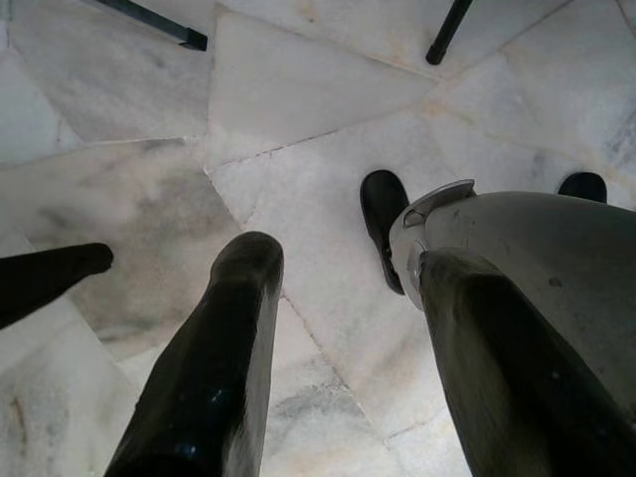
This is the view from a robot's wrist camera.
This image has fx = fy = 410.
distance camera to the marble floor at (298, 110) (millimeters) = 596
distance camera to the spot at (560, 346) (millimeters) = 64
distance camera to the spot at (394, 456) (millimeters) = 662
distance camera to the spot at (5, 180) (millimeters) = 635
distance camera to the spot at (110, 293) (millimeters) = 652
distance camera to the spot at (63, 450) (millimeters) = 697
the spot at (513, 109) z distance from camera (millimeters) = 581
distance camera to the spot at (142, 71) (millimeters) = 599
